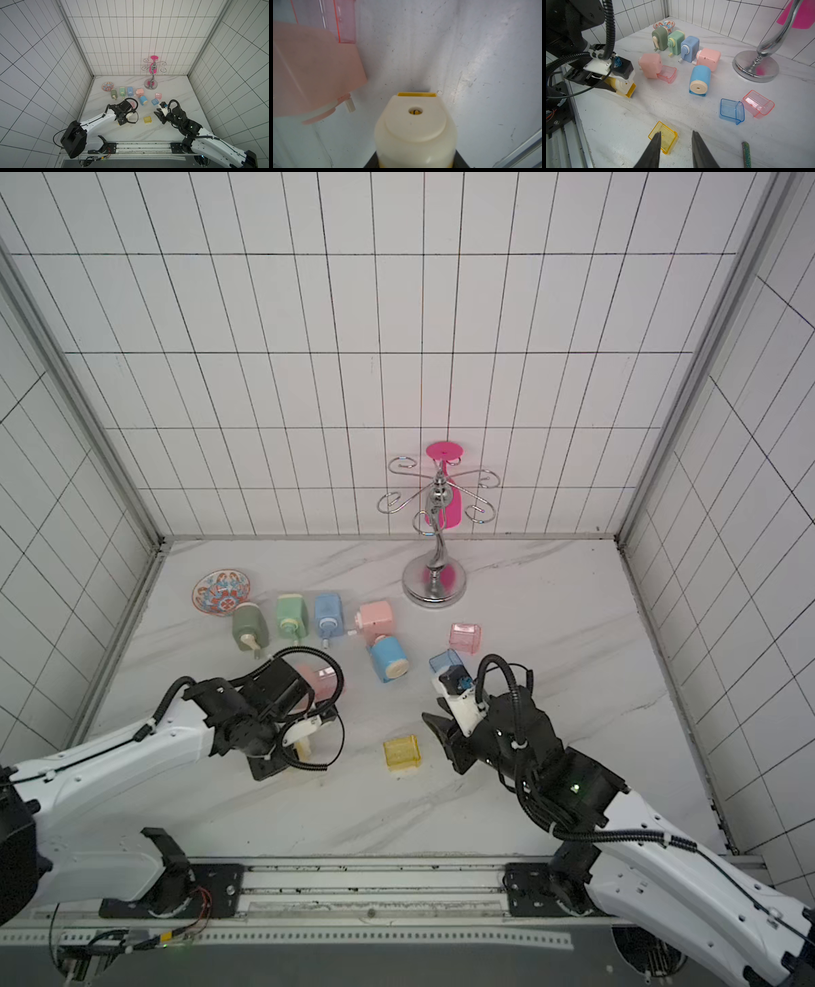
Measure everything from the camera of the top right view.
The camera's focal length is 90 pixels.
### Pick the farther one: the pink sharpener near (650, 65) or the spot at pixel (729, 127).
pink sharpener near (650, 65)

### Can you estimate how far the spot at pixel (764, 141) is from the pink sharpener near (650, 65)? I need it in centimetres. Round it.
37

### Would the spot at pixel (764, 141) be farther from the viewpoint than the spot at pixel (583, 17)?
yes

